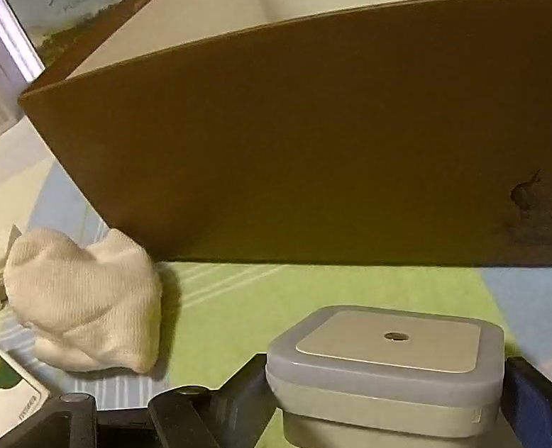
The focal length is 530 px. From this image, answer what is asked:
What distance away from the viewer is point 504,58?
5.27 inches

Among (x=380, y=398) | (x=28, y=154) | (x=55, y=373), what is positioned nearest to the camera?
(x=380, y=398)

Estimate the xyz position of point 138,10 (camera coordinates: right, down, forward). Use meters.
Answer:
(-0.090, -0.130, 0.303)

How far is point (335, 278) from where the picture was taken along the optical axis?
23.6 cm

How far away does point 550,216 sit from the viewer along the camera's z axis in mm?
171

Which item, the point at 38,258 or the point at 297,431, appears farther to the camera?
the point at 38,258

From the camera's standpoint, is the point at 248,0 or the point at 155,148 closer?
the point at 155,148

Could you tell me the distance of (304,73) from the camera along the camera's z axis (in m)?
0.165

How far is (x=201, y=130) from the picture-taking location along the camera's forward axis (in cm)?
20.2

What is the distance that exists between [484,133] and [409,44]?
0.038m

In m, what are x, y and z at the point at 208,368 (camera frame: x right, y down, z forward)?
(-0.032, 0.063, 0.230)

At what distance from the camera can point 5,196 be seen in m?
0.464

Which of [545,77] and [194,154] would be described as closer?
[545,77]

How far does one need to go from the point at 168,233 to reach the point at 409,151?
0.141 meters

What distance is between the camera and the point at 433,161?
0.173 metres

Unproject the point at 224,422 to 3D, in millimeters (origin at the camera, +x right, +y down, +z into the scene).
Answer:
(-12, 40, 103)

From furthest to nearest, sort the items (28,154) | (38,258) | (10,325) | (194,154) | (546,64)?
(28,154)
(10,325)
(38,258)
(194,154)
(546,64)

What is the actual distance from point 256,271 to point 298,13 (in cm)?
25.1

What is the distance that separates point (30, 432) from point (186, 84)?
0.448 feet

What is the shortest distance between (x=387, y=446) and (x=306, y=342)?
3.1 cm

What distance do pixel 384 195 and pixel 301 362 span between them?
0.320 ft

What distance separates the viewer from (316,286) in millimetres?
238

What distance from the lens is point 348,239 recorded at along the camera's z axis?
0.223 m
